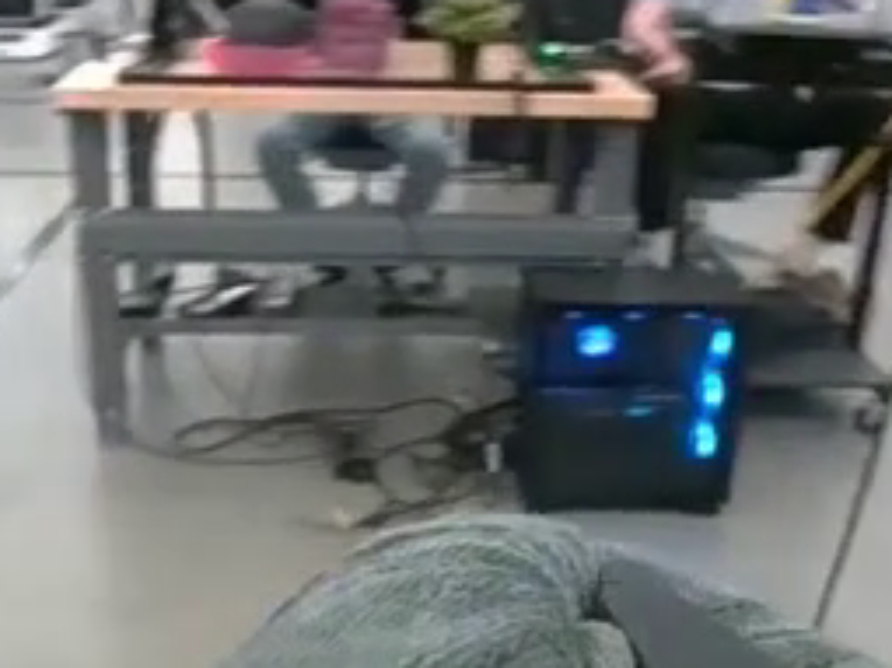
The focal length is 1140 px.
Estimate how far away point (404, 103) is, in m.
2.311
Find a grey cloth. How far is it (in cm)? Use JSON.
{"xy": [439, 645], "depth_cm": 7.3}
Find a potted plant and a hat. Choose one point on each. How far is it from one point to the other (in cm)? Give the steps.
Potted plant: pixel (470, 15), depth ≈ 237.7 cm
Hat: pixel (260, 50), depth ≈ 241.9 cm
Offset across the image ≈ 45.1 cm
Depth offset = 241.9 - 237.7 = 4.2 cm
Total distance = √(offset across the image² + depth offset²) = √(45.1² + 4.2²) = 45.3 cm
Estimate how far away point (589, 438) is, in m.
2.433
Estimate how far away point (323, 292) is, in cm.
287.2
